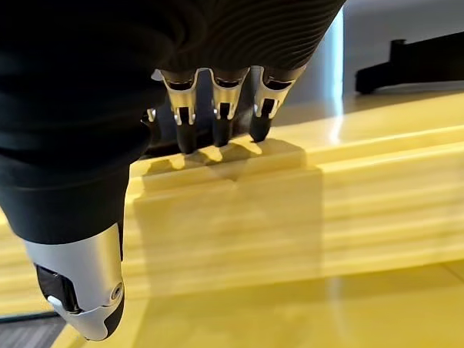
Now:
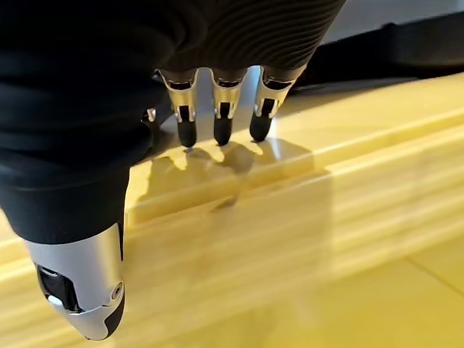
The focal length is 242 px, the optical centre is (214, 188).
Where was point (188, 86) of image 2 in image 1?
on the gripper
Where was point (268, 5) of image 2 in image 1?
on the gripper
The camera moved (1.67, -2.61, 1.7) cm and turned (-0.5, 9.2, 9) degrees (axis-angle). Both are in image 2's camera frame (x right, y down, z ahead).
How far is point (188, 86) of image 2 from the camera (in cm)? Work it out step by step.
In image 1: it moves with the camera, so can't triangulate
Depth ≈ 12.7 cm
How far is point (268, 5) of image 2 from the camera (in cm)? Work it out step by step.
In image 1: it moves with the camera, so can't triangulate
Depth ≈ 6.4 cm
